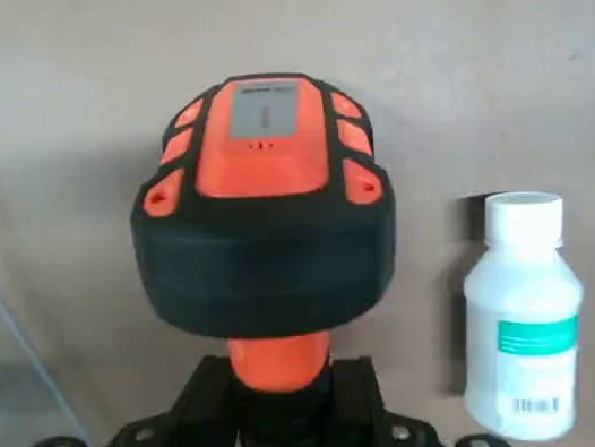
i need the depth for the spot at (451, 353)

~21.2 centimeters

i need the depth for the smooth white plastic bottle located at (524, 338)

~16.5 centimeters

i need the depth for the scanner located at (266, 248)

~8.1 centimeters

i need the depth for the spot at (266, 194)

~9.0 centimeters

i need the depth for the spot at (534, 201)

~16.6 centimeters

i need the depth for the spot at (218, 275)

~8.3 centimeters

